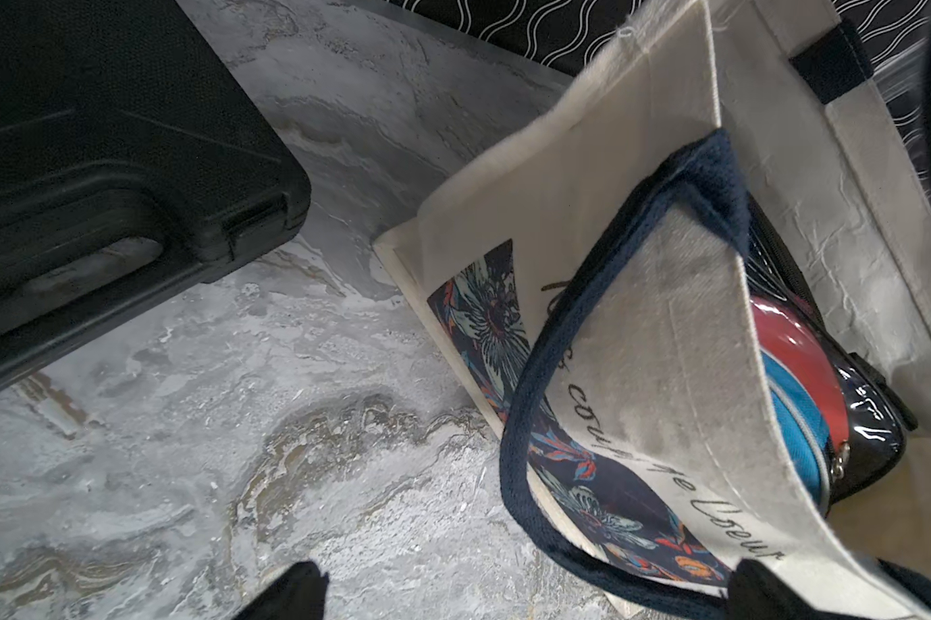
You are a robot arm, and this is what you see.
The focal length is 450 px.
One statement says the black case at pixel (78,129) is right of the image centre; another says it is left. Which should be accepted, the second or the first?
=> The second.
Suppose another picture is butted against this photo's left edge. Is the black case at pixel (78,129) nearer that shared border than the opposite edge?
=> Yes.
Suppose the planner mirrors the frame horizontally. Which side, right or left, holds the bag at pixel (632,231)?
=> Left.
